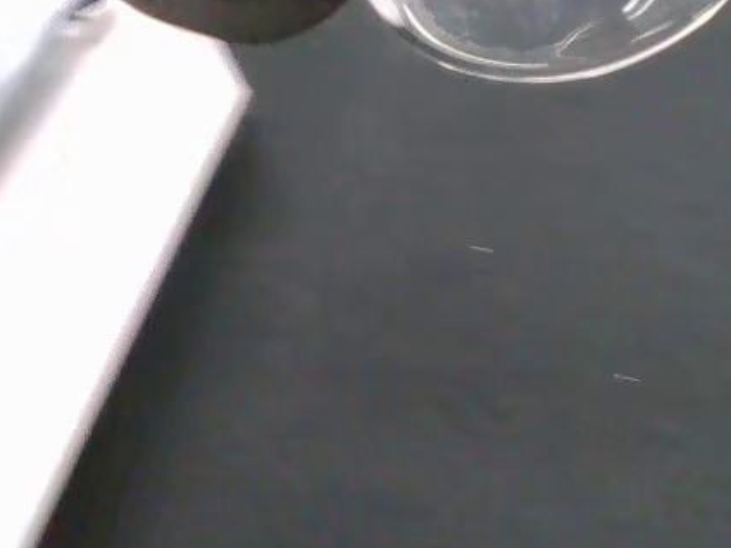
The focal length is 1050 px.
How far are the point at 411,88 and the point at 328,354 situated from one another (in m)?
0.105

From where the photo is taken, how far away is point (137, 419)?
29.0cm

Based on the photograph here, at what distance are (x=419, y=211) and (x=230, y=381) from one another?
74 millimetres

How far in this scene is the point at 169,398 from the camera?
291 mm

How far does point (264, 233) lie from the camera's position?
32.1 centimetres

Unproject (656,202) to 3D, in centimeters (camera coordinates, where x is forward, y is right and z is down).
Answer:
(28.9, 8.1, -2.0)

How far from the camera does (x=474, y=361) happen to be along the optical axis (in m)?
0.273

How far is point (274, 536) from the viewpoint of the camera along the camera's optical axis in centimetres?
25.8

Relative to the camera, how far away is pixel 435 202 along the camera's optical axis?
311 mm

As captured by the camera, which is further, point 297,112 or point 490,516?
point 297,112

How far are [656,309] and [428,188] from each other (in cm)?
8.1

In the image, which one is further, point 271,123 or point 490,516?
point 271,123

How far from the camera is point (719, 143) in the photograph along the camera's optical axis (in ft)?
0.972

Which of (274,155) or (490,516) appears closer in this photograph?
(490,516)

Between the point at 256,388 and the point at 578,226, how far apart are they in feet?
0.325

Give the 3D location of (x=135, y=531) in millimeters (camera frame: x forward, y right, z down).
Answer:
(269, -57, 64)

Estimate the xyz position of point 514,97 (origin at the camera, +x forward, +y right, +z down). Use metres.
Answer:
(0.330, 0.047, -0.056)

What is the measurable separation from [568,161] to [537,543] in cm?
11.8

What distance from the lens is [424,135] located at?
330 mm

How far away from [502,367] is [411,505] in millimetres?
43

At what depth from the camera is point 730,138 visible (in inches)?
11.68
